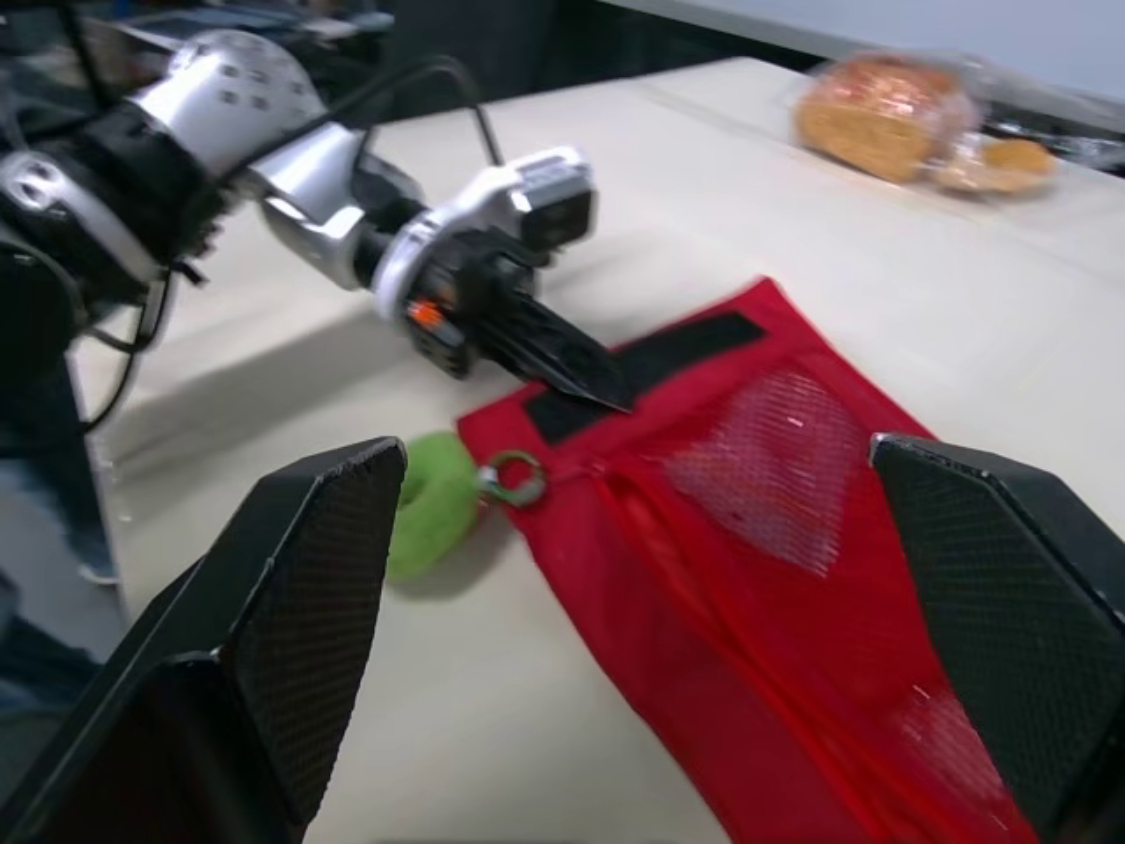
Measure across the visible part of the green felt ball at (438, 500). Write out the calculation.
Actual span ≈ 6.1 cm
Opposite edges: (426, 571), (451, 432)
Apparent span = √((451 − 426)² + (571 − 432)²) = 141 px
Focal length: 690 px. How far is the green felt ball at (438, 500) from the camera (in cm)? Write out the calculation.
Depth = focal length × actual span / apparent span = 690 × 6.1 / 141 = 29.9 cm
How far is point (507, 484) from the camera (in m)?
0.286
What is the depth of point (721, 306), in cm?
33.9
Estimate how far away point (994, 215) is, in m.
0.506
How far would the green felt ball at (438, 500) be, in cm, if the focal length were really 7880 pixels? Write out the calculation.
Depth = focal length × actual span / apparent span = 7880 × 6.1 / 141 = 340.9 cm
